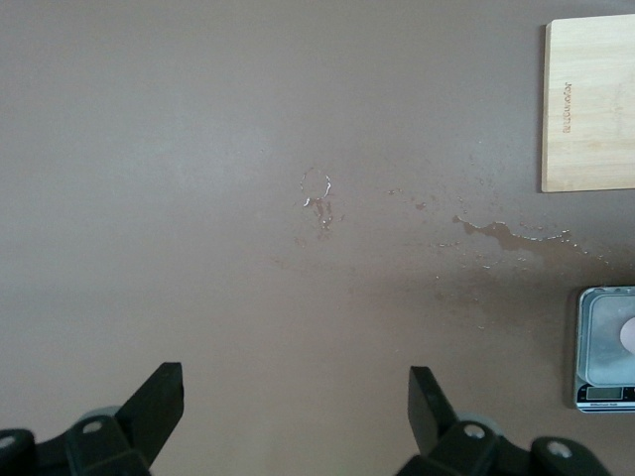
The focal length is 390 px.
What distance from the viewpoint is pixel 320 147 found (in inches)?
22.84

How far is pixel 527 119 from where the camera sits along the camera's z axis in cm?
56.4

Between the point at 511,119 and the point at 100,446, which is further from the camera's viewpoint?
the point at 511,119

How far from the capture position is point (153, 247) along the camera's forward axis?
0.61 metres

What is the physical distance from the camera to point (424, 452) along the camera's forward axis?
0.376 ft

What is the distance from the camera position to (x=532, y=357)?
611 mm

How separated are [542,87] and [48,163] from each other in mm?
759

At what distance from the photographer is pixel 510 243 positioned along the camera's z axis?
58.9cm

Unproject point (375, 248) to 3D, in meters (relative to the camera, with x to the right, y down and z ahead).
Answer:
(0.085, 0.010, 0.598)

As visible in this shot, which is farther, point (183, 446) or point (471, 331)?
point (183, 446)

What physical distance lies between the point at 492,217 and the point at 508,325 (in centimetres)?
17.5

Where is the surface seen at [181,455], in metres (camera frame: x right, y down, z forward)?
(-0.240, 0.367, 0.656)

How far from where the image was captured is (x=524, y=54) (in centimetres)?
55.2

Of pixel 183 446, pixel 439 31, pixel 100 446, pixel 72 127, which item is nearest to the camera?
pixel 100 446

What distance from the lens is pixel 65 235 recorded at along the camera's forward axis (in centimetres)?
61.1

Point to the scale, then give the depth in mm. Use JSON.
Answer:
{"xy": [603, 349], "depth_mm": 566}

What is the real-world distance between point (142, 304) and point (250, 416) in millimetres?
258

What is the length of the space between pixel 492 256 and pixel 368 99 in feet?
1.00
